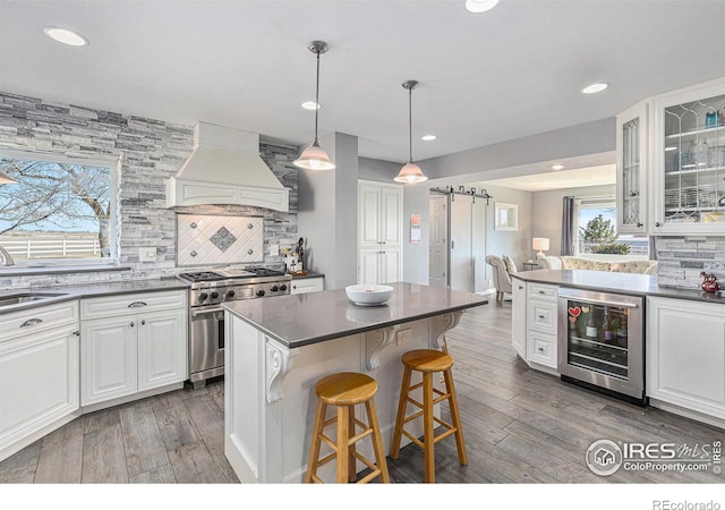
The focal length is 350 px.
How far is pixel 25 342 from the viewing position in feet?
7.32

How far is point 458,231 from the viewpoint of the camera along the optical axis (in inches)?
286

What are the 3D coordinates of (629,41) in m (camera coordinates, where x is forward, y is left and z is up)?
(2.07, -1.57, 1.26)

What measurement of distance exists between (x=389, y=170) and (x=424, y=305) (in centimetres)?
358

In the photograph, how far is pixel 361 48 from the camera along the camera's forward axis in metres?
2.14

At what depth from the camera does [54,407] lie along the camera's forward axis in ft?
7.88

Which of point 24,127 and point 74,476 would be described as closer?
point 74,476

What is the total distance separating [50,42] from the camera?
210 cm

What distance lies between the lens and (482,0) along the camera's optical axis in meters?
1.70

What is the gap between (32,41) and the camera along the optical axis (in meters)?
2.08

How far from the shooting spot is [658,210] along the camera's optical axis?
2877 millimetres

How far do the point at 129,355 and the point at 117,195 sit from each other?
1.56 metres

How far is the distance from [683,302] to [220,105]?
3.95m

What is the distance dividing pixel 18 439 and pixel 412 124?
385cm

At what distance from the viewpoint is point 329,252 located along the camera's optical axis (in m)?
3.89

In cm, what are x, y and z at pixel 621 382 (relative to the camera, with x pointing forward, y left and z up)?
(285, -209, -103)

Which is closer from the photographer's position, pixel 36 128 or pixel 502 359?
pixel 36 128

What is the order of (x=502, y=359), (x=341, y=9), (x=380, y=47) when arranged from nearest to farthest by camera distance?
(x=341, y=9), (x=380, y=47), (x=502, y=359)

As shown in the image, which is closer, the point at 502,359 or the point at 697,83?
the point at 697,83

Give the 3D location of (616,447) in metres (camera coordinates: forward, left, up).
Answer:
(2.25, -1.62, -1.22)

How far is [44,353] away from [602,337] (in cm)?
422

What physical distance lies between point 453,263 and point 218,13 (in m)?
6.14

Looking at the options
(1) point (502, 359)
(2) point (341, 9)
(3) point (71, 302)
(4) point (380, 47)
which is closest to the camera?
(2) point (341, 9)
